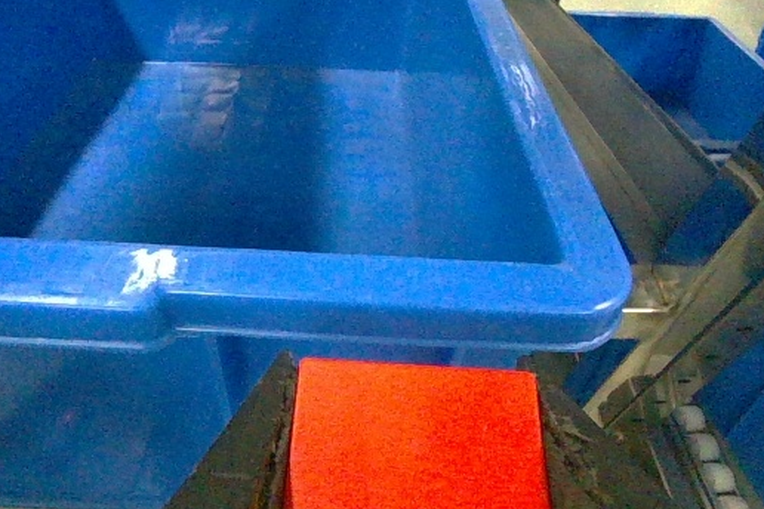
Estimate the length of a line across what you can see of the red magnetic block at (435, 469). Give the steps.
True span ≈ 3.3 cm
Endpoints: (289, 469), (545, 469)
Span in the image = 545 - 289 = 256 px
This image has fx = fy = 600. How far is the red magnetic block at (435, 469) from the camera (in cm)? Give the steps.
Distance from the camera = focal length · true span / span in the image = 600 · 3.3 / 256 = 7.7 cm
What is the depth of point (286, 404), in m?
0.080
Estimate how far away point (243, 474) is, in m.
0.068
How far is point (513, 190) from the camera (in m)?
0.208
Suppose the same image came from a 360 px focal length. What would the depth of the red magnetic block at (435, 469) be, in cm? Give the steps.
Distance from the camera = focal length · true span / span in the image = 360 · 3.3 / 256 = 4.6 cm
